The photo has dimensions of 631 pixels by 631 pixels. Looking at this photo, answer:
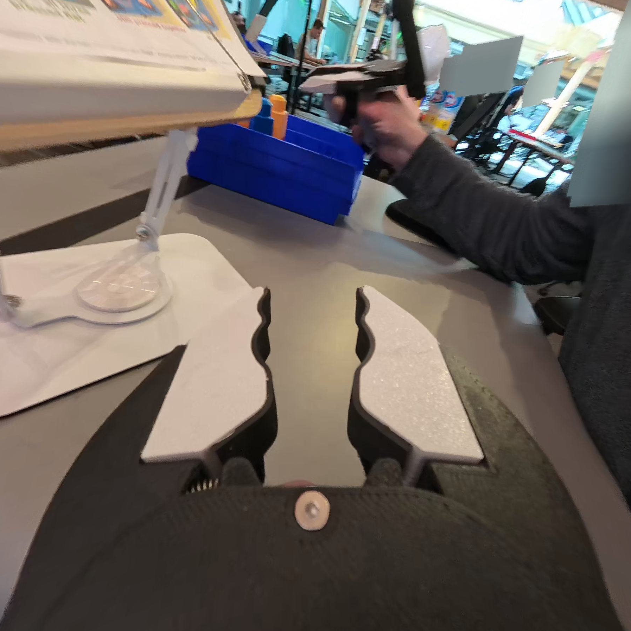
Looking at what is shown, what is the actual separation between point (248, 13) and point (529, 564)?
23.511 ft

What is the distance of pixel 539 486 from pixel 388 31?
672.5 centimetres

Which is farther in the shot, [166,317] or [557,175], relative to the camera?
[557,175]

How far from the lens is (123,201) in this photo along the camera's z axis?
375 millimetres

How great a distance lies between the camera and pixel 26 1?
11.6 centimetres

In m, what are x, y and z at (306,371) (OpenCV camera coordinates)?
(-0.009, 0.051, 0.257)

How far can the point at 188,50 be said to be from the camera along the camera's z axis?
183 mm

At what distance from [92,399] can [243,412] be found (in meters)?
0.19

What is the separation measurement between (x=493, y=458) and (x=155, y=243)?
341 mm

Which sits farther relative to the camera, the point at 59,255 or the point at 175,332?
the point at 59,255

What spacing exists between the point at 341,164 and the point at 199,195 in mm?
225

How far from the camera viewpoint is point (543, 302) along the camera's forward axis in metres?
0.41

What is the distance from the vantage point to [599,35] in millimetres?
4724

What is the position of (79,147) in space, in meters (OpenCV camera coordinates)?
(-1.741, -1.239, 2.071)

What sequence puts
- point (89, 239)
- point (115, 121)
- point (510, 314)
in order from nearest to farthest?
point (115, 121) < point (89, 239) < point (510, 314)

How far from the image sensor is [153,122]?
0.17 m

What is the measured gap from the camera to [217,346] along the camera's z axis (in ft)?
0.30

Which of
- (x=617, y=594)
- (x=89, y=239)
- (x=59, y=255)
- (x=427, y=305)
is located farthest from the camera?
(x=427, y=305)

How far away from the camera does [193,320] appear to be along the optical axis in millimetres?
261

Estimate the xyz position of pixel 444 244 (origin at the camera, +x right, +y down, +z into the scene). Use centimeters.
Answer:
(24.9, -13.6, 54.6)

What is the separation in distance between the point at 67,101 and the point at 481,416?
7.55 inches

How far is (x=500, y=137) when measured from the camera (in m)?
4.93

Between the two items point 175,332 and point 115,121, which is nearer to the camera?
point 115,121
